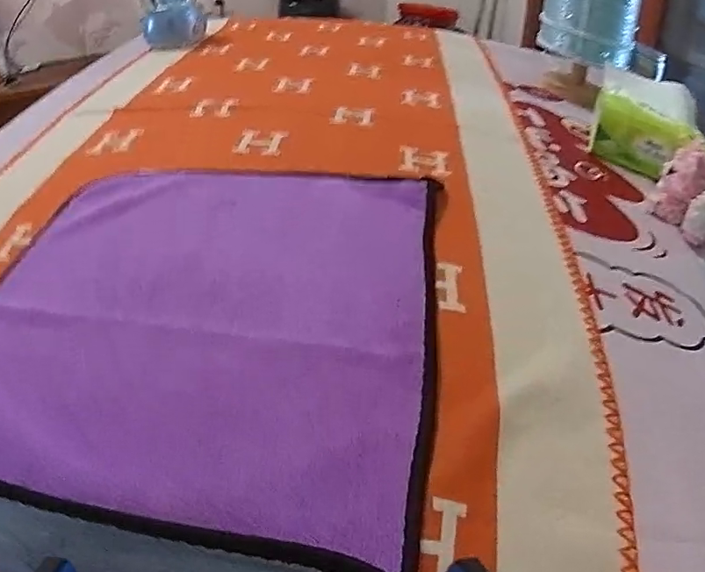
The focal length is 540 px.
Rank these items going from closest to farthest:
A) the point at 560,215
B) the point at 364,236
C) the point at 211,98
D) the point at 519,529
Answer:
the point at 519,529
the point at 364,236
the point at 560,215
the point at 211,98

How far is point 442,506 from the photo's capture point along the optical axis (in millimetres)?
220

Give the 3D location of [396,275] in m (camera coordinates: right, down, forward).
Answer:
(0.027, -0.007, 0.335)

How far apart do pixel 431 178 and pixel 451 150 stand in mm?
78

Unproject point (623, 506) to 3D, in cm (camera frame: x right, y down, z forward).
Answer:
(13.9, 9.8, 22.6)

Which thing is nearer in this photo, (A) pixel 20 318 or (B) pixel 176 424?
(B) pixel 176 424

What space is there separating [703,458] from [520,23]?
6.063 ft

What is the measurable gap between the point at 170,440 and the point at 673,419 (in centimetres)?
28.3

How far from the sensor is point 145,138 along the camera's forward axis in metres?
0.499

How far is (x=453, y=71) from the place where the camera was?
719 mm

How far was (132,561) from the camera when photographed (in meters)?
0.177

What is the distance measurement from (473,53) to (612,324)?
2.100ft

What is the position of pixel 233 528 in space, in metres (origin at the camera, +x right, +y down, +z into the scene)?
(-0.048, 0.098, 0.198)

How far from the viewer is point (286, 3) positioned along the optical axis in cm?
185.2

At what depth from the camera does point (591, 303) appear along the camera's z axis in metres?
0.346

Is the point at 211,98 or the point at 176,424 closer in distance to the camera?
the point at 176,424

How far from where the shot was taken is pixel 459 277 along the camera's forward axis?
1.138 ft

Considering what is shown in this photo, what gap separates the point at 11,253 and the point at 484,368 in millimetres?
342

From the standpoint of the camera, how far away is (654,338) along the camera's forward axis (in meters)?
0.328

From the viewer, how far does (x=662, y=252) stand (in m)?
0.415

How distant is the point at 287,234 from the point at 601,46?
0.550 m

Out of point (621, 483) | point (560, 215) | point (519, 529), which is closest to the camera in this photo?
point (519, 529)
